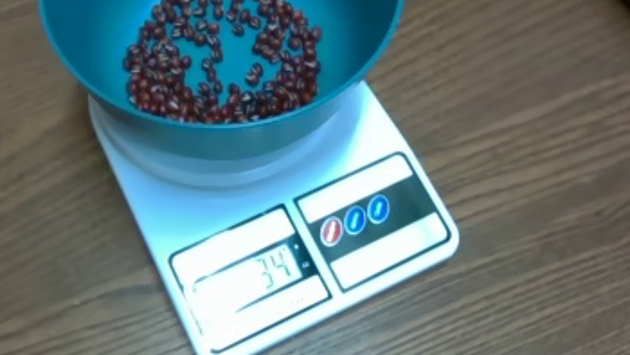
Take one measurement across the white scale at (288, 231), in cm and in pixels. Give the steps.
True size ≈ 14.9 cm
Edges: (147, 239), (394, 125)
Size in the image = √((394 - 147)² + (239 - 125)²) = 272 px
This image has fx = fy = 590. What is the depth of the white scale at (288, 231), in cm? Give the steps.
Depth = focal length · true size / size in the image = 590 · 14.9 / 272 = 32.3 cm
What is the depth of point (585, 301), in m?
0.309
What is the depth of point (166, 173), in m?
0.303
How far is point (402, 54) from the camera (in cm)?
37.2
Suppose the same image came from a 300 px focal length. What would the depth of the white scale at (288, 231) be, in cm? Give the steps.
Depth = focal length · true size / size in the image = 300 · 14.9 / 272 = 16.4 cm
